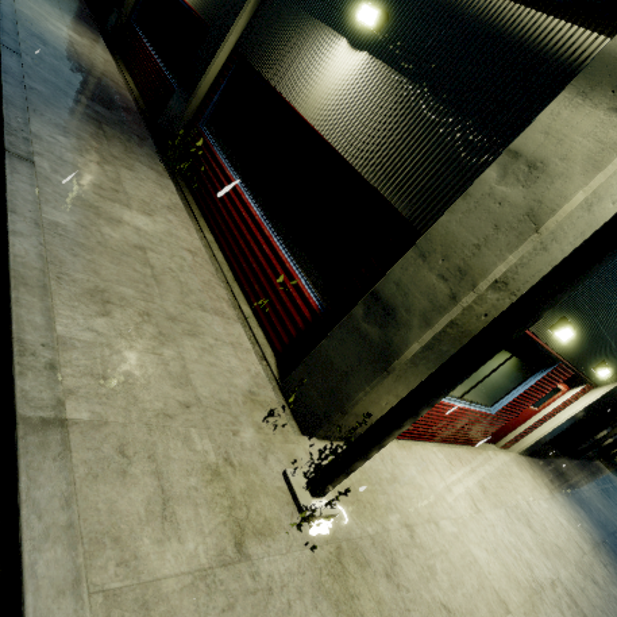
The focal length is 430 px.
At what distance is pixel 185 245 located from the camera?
22.3 ft

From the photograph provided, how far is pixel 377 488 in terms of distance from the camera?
5.20 metres

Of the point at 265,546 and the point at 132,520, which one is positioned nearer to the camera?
the point at 132,520

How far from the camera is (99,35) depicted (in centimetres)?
1421

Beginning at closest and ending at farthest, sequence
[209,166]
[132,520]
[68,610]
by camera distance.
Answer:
[68,610], [132,520], [209,166]

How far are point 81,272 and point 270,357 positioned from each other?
2.67 m

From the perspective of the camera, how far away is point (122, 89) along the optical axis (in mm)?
11203

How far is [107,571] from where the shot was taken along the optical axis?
8.02 ft

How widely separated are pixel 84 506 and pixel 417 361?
3.49 m

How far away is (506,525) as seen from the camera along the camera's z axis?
7012 millimetres

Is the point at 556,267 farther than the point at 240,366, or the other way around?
the point at 240,366

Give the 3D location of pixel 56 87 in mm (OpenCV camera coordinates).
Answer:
(-4603, -3970, 8171)

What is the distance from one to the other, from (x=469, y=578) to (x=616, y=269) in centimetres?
443

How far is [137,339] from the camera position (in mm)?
4290

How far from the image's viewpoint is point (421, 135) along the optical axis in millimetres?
5594

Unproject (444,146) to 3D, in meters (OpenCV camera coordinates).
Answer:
(1.59, -1.86, 5.33)

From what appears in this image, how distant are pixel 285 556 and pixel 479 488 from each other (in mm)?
5281

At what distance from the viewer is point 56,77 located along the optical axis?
8.55 metres

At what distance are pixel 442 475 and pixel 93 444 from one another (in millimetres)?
5527

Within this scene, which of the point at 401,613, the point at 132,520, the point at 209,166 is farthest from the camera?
the point at 209,166

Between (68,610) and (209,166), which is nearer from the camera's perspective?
(68,610)

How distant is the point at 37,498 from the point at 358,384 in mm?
3315

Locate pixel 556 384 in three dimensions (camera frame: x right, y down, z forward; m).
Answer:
(4.92, 1.54, 8.60)
